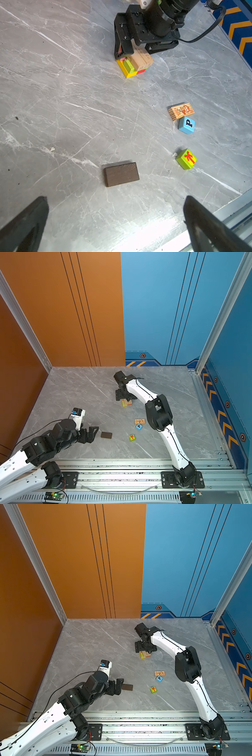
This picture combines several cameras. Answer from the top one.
> Estimate how much forward motion is left before the fingertips draw even with the wood block tower at column 133, row 65. Measure in cm.
28.4 cm
> Across and up/down, how far is the wood block tower at column 133, row 65 from where the TCP is pointing? Measure in cm.
Right 4.5 cm, up 5.2 cm
